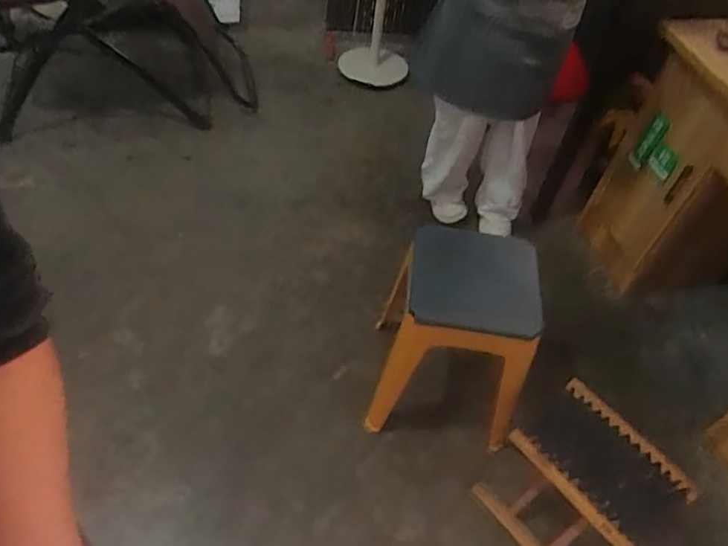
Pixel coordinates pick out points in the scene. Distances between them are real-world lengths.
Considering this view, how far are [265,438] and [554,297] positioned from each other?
1098 mm

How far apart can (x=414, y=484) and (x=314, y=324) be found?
0.58 m

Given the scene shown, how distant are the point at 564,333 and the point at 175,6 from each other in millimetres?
1893

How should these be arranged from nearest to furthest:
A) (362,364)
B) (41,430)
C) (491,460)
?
(41,430), (491,460), (362,364)

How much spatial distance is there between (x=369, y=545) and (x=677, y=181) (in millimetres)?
1330

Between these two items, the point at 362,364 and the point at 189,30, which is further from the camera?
the point at 189,30

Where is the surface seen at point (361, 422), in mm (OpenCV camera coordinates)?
(-7, 412, 1613)

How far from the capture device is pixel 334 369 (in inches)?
67.47

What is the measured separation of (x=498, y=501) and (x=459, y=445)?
16.7 centimetres

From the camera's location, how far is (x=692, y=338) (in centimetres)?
185.0

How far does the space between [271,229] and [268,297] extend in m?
0.29

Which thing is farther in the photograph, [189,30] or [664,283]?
[189,30]

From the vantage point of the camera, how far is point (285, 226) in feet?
6.84

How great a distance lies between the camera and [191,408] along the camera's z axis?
63.87 inches

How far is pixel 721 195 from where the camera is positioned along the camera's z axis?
1.69 metres

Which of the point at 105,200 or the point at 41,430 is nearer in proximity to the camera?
the point at 41,430

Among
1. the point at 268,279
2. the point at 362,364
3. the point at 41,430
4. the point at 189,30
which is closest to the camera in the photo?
the point at 41,430

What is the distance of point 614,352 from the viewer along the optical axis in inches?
75.43

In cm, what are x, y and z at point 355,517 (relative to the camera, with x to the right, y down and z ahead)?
(-2.2, 60.8, 145.1)

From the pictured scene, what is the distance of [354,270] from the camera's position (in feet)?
6.32

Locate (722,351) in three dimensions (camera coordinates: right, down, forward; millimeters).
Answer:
(1079, 237, 1812)

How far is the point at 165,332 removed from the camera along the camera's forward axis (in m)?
1.75

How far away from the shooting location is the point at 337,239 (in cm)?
204.5
